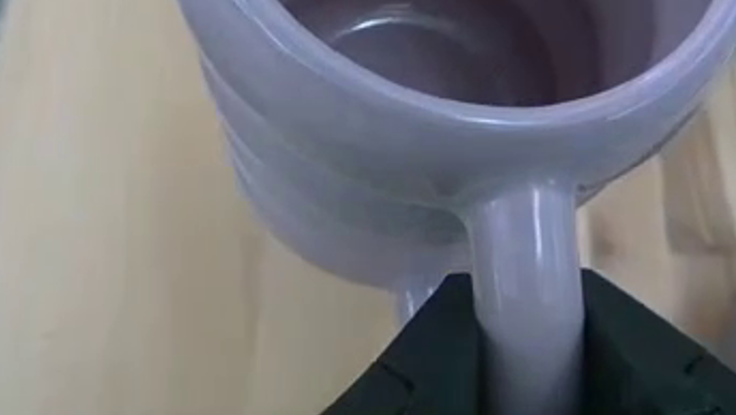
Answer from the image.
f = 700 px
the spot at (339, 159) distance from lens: 0.09 m
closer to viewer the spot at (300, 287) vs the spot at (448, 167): The spot at (448, 167)
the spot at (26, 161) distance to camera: 0.25 m
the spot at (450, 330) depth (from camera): 0.08 m
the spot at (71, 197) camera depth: 0.25 m
